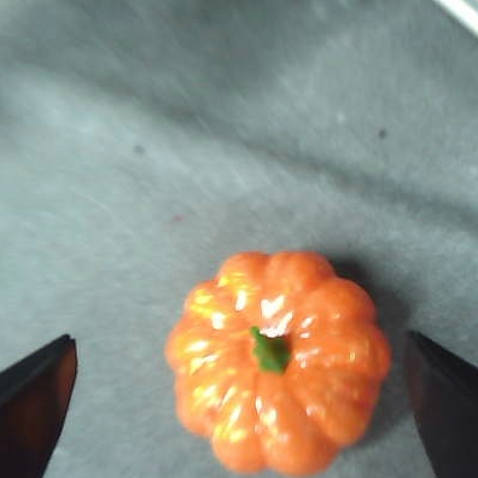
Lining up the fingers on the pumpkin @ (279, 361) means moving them 1.2 cm right and 3.1 cm down.
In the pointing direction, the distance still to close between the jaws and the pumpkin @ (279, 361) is 3.9 cm.
